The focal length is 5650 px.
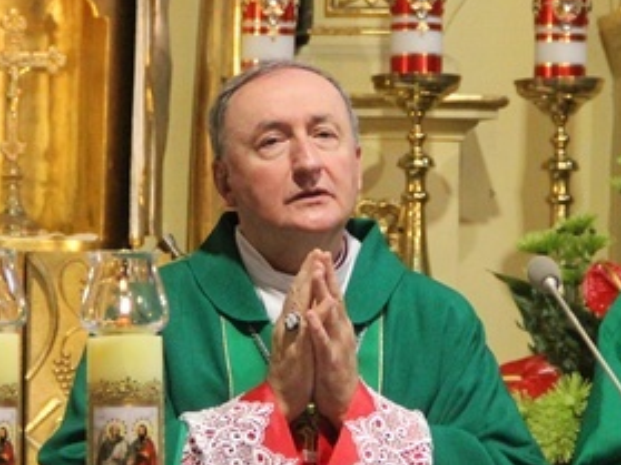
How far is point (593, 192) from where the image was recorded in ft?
49.4

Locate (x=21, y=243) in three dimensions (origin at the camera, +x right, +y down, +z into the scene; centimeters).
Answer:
(-70, 3, 1361)

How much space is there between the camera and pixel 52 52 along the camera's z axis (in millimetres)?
13906

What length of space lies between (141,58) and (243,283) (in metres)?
5.25

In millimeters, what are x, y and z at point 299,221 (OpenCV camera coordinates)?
(-17, -17, 8507)

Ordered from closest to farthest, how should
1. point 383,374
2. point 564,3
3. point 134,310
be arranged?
1. point 134,310
2. point 383,374
3. point 564,3

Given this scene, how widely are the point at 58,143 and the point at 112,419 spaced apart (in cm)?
710

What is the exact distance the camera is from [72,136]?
13.9 meters

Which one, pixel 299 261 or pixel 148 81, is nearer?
pixel 299 261

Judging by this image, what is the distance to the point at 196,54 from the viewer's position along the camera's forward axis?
47.9ft

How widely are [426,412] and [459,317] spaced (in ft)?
0.64

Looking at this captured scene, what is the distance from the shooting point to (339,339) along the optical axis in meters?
7.87

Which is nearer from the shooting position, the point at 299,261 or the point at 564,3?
the point at 299,261

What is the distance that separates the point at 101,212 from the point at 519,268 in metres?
1.39

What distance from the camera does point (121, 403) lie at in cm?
682

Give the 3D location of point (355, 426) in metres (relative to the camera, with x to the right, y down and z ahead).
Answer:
(0.06, 0.28, 8.04)

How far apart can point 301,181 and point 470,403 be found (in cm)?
44

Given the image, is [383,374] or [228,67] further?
[228,67]

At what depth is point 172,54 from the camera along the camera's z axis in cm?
1465

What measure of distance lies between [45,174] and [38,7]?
16.5 inches

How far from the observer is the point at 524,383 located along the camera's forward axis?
11.0 meters

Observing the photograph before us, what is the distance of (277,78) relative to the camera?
28.4ft

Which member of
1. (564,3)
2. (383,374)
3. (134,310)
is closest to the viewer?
(134,310)
